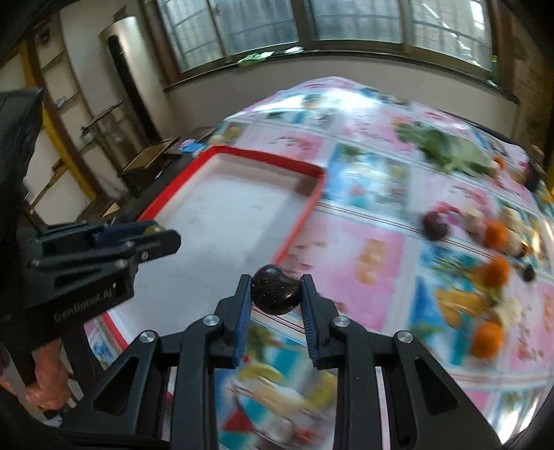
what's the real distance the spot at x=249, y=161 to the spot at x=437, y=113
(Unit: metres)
0.431 metres
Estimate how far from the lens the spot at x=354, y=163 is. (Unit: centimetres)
28.3 centimetres
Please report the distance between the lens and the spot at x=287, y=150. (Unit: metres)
0.317 metres
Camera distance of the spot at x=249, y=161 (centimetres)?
30.1 centimetres
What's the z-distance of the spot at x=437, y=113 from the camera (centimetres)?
31.9 centimetres
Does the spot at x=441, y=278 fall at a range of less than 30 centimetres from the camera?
yes
